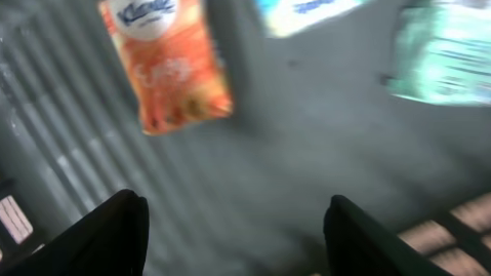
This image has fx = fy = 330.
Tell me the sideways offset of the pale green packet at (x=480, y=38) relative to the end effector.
12.5 cm right

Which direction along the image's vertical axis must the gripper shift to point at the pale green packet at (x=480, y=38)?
up

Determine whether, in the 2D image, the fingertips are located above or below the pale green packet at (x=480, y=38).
below

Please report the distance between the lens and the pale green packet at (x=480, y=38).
16.8 cm

